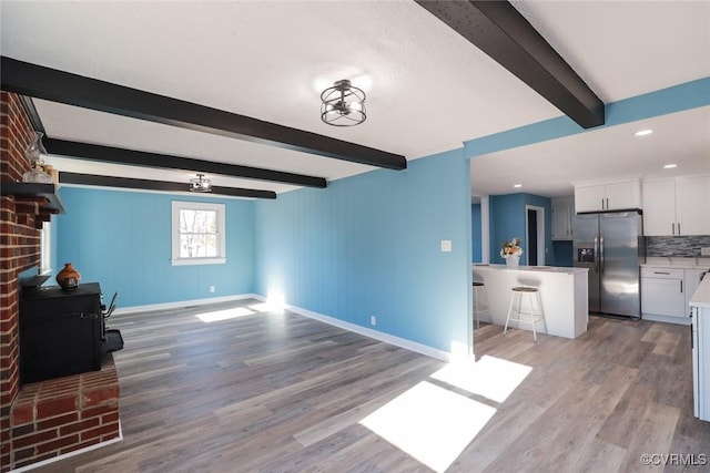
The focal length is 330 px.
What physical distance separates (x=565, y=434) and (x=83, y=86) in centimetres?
385

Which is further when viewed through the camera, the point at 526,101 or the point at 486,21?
the point at 526,101

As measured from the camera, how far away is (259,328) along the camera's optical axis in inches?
204

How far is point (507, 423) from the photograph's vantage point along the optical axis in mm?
2416

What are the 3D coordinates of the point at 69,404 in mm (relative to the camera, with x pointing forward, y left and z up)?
(2180, 1861, -1098)

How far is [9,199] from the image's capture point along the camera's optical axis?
2018mm

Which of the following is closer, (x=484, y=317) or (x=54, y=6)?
(x=54, y=6)

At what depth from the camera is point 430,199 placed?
388 centimetres

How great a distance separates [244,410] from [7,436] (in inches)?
54.9

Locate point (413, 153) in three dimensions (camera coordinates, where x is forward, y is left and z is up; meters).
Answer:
(3.95, -0.69, 0.98)

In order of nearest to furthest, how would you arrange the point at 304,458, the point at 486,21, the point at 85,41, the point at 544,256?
the point at 486,21
the point at 85,41
the point at 304,458
the point at 544,256

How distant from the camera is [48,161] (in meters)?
4.03

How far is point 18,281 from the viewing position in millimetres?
2273

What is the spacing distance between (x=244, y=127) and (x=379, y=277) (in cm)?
263

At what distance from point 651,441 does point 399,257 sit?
271 cm

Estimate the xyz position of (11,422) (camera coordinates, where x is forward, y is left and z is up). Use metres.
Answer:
(2.01, 2.06, -1.12)

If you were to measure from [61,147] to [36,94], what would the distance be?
1.63 metres

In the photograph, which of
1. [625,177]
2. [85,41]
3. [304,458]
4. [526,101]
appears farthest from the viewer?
[625,177]

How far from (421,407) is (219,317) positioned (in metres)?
4.37

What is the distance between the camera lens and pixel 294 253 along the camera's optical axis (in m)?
6.39

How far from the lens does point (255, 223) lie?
7.77 m

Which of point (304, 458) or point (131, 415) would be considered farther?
point (131, 415)

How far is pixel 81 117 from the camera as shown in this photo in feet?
9.04
